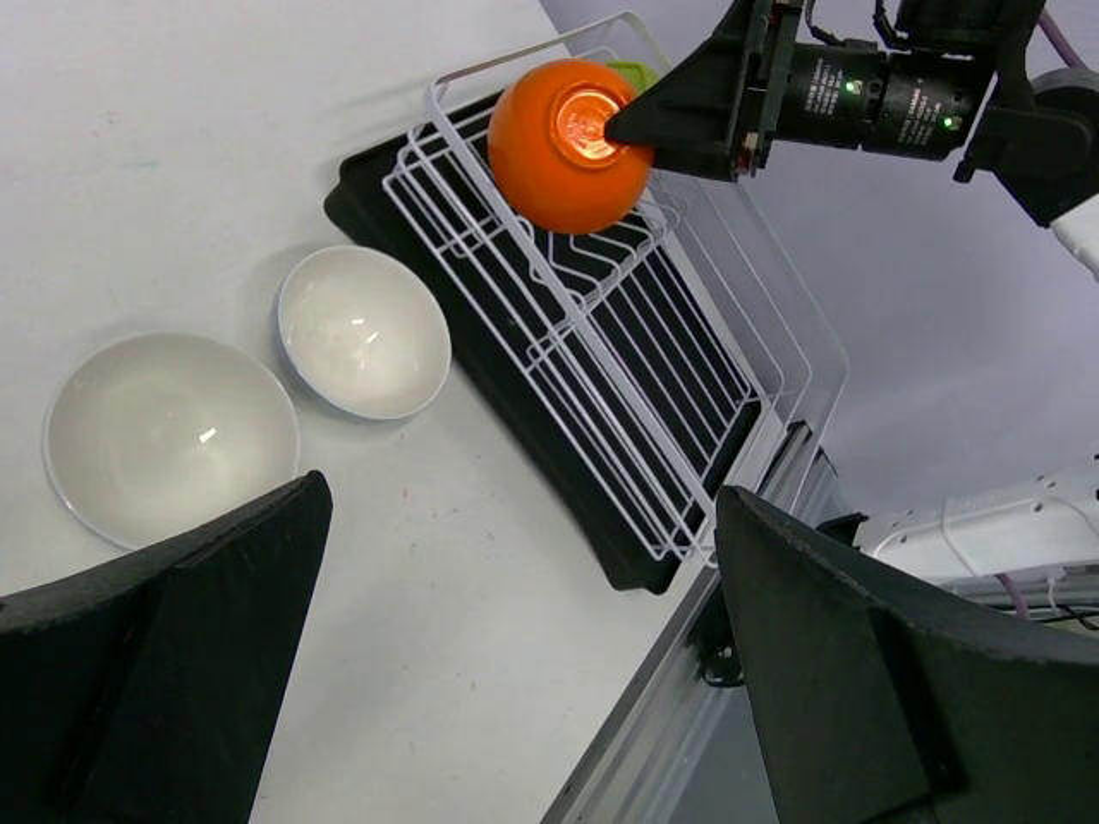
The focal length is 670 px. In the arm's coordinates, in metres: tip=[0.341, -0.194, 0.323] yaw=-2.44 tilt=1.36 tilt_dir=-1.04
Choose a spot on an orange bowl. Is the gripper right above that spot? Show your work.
Orange bowl: pixel (570, 181)
Going straight down, the gripper lands at: (185, 620)
Error right in the image ≈ 0.130 m
Error up in the image ≈ 0.266 m
Image right, in the arm's axes = (cos(yaw), sin(yaw)) = (cos(-2.44), sin(-2.44)) = (-0.764, -0.645)
Image up, in the arm's axes = (-sin(yaw), cos(yaw)) = (0.645, -0.764)
Move = error right · image right + error up · image up = 0.130 · (-0.764, -0.645) + 0.266 · (0.645, -0.764) = (0.072, -0.287) m
Goal = tip + move = (0.341, -0.194) + (0.072, -0.287) = (0.413, -0.481) m
Distance to move = √(0.072² + (-0.287)²) = 0.296 m
Lined up (within 0.02 m)? 0.296 ≥ 0.02, so no
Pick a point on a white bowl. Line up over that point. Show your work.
White bowl: pixel (174, 428)
Going straight down, the gripper lands at: (185, 620)
Error right in the image ≈ -0.032 m
Error up in the image ≈ 0.097 m
Image right, in the arm's axes = (cos(yaw), sin(yaw)) = (cos(-2.44), sin(-2.44)) = (-0.764, -0.645)
Image up, in the arm's axes = (-sin(yaw), cos(yaw)) = (0.645, -0.764)
Move = error right · image right + error up · image up = -0.032 · (-0.764, -0.645) + 0.097 · (0.645, -0.764) = (0.087, -0.053) m
Goal = tip + move = (0.341, -0.194) + (0.087, -0.053) = (0.428, -0.247) m
Distance to move = √(0.087² + (-0.053)²) = 0.102 m
Lined up to begin with (within 0.02 m)? 0.102 ≥ 0.02, so no
